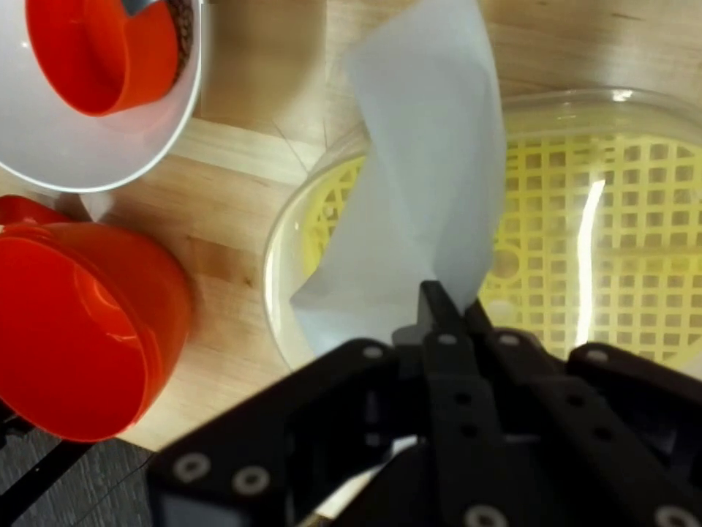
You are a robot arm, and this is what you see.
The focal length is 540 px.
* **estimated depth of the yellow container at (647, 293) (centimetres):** 28
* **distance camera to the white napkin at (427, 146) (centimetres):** 17
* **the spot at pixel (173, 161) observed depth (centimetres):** 34
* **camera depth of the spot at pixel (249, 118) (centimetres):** 31
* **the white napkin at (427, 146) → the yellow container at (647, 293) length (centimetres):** 18
